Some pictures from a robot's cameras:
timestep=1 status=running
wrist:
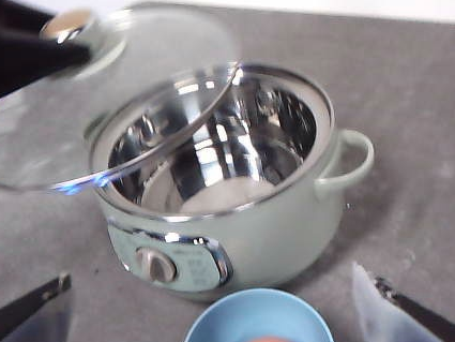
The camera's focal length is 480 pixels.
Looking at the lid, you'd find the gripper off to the right in this shot.
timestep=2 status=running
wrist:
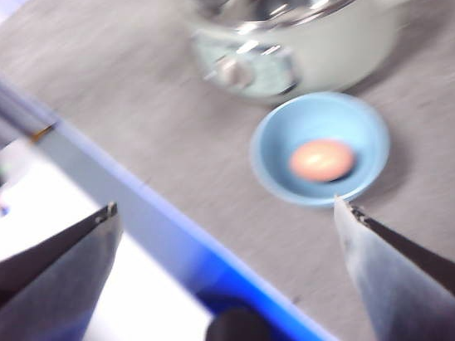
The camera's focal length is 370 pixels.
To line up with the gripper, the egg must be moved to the left in this image.
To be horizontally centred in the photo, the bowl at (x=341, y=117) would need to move left.
